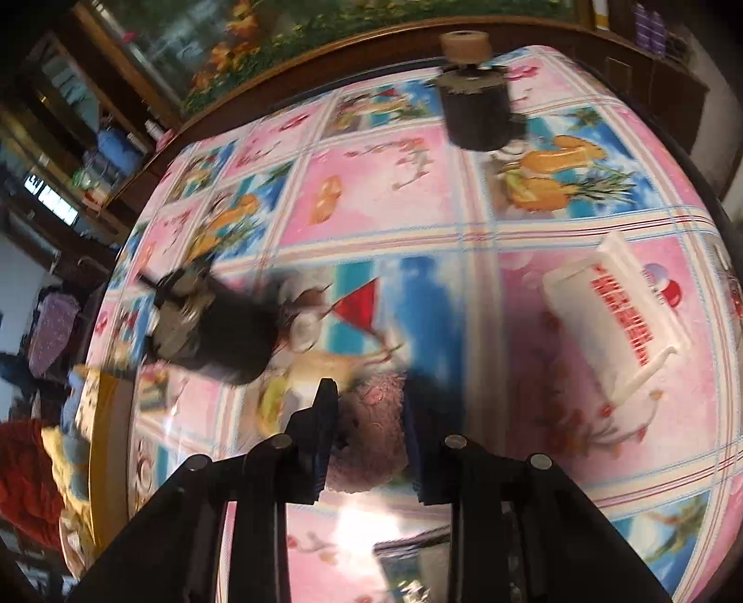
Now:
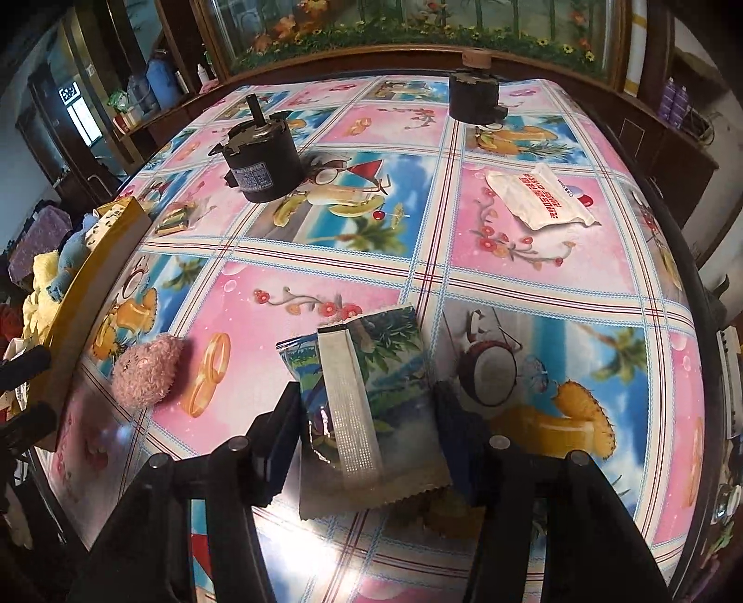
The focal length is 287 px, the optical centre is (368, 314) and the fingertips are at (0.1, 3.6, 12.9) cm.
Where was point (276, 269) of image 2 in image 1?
[293, 507]
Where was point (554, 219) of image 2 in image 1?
[644, 367]
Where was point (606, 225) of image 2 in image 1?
[698, 338]
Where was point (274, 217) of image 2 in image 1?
[259, 420]
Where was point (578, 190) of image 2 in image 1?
[661, 272]
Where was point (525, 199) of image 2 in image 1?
[606, 339]
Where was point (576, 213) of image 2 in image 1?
[668, 336]
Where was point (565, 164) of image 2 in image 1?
[634, 213]
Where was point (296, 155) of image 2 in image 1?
[248, 313]
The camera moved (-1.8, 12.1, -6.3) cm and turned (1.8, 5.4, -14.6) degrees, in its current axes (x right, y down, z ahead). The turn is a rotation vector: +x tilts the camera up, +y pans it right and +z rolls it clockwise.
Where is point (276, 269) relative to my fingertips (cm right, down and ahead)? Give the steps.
Same point in image 1: (293, 507)
Lens distortion: too large to triangulate
Depth: about 17.8 cm
Right of the camera: about -5.9 cm
Down from the camera: about -2.9 cm
From the fingertips = (right, down, depth) - fingertips = (-5.9, -2.9, 17.8) - (0.1, 3.6, 12.9) = (-6.0, -6.5, 4.9) cm
Is that point where the fingertips would close? no
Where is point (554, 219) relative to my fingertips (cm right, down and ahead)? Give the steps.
Same point in image 1: (644, 367)
Lens distortion: too large to triangulate
Depth: about 15.5 cm
Right of the camera: about 12.5 cm
Down from the camera: about -6.4 cm
From the fingertips = (right, down, depth) - fingertips = (12.5, -6.4, 15.5) - (0.1, 3.6, 12.9) = (12.4, -10.0, 2.6) cm
Is that point where the fingertips would close? no
